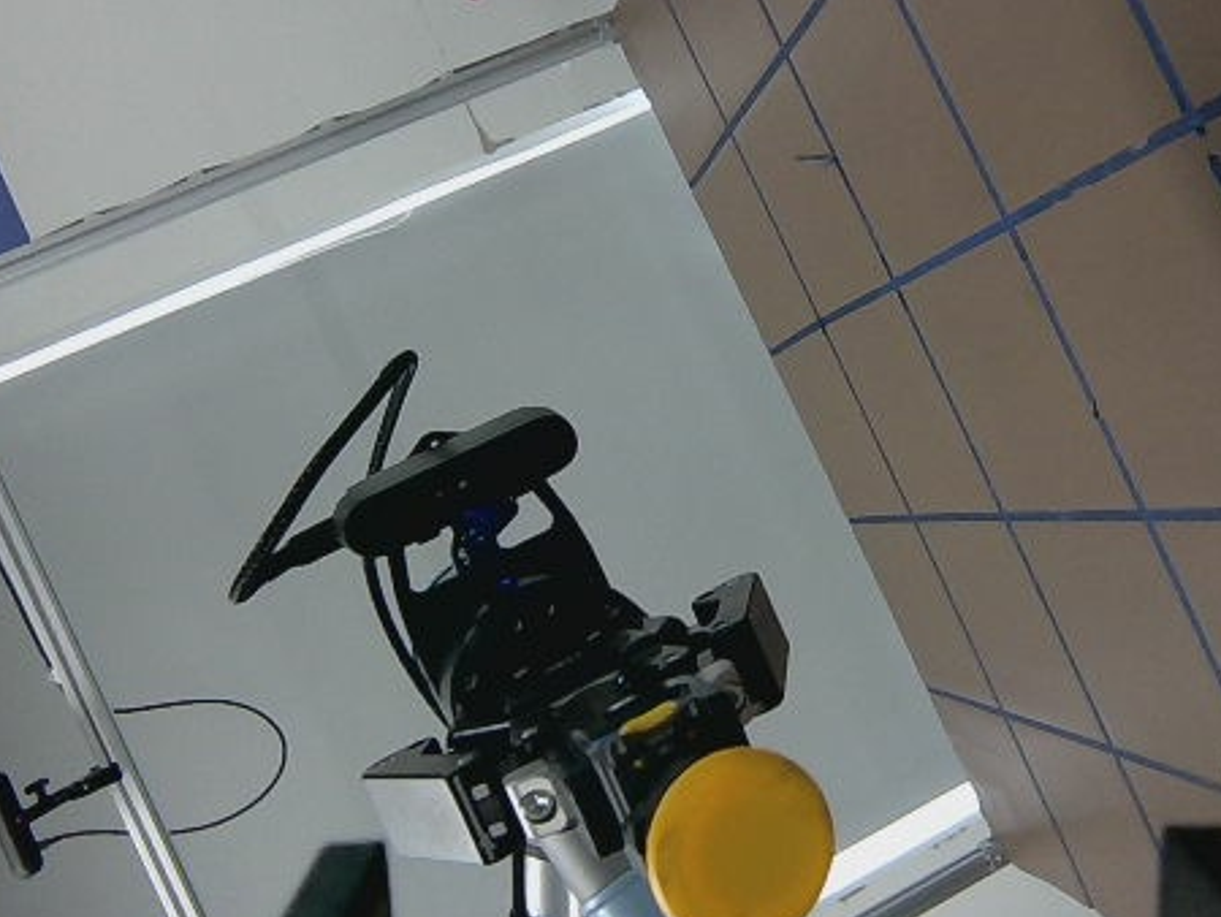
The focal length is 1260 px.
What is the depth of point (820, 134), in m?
1.170
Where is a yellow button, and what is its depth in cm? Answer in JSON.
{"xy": [739, 842], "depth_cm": 24.1}
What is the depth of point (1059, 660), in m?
1.198
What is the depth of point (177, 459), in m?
2.481
